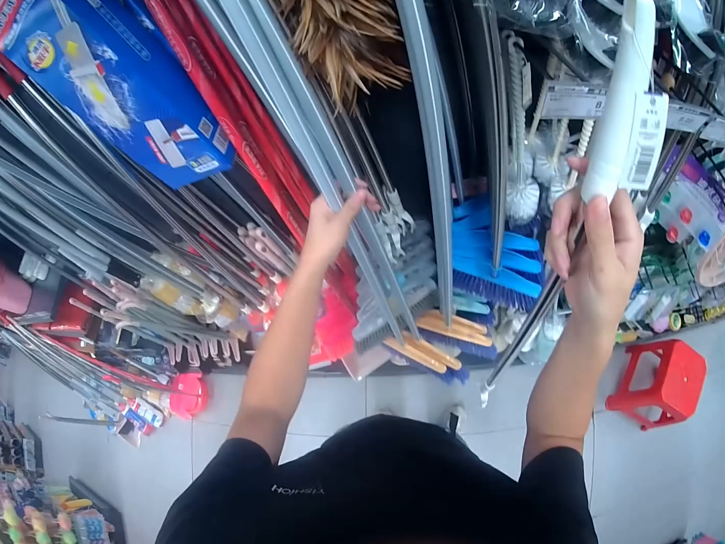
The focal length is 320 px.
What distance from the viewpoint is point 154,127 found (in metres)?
0.34

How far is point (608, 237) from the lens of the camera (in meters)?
0.16

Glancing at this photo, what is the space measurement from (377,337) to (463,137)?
0.67 m

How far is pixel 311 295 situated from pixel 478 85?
48.3cm

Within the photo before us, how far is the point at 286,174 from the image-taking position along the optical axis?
0.59 meters

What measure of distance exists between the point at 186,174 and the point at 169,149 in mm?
76

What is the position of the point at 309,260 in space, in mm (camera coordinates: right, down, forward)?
(-74, -16, 437)

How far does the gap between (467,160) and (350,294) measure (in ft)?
1.72

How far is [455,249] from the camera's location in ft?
2.66

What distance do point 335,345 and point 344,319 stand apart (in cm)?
9.9

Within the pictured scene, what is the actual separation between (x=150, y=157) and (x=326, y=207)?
0.31 metres

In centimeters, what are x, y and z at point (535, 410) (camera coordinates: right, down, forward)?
(23.5, 18.3, 35.0)

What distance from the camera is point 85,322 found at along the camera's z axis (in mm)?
1071

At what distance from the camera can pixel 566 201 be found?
0.19m

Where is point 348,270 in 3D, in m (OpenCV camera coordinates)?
(-0.044, -0.003, 0.997)

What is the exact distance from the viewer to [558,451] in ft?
1.01

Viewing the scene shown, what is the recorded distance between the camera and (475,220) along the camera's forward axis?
2.617ft

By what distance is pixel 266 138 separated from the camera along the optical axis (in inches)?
20.41
